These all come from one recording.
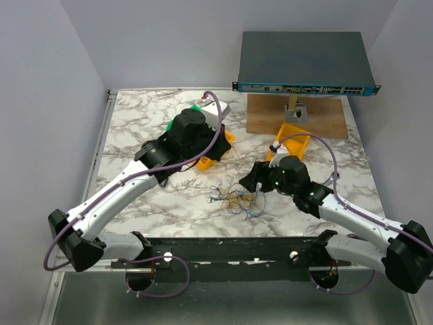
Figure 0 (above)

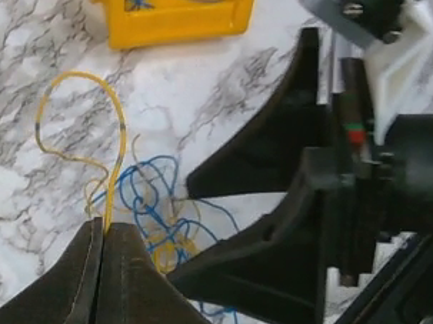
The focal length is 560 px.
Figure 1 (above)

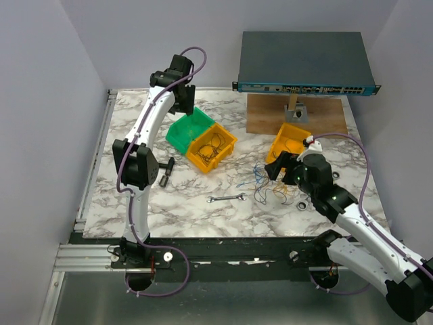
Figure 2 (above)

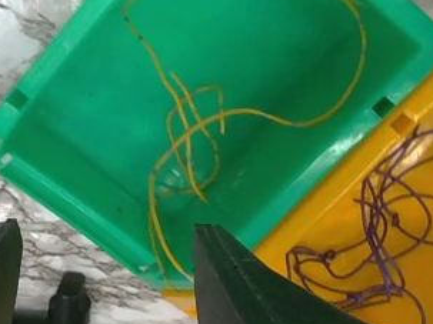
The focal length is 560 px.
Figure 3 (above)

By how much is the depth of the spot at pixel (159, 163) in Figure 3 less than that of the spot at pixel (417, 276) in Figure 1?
208 mm
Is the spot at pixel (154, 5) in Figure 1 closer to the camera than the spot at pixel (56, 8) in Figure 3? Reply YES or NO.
NO
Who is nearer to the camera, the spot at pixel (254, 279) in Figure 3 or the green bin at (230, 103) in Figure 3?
the spot at pixel (254, 279) in Figure 3
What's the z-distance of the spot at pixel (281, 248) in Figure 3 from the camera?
around 245 mm
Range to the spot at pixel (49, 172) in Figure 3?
around 267 mm
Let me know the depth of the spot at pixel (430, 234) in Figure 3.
around 327 mm
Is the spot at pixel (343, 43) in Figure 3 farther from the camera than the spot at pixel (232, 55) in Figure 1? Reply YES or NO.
NO
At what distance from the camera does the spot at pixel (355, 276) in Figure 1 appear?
around 272 mm
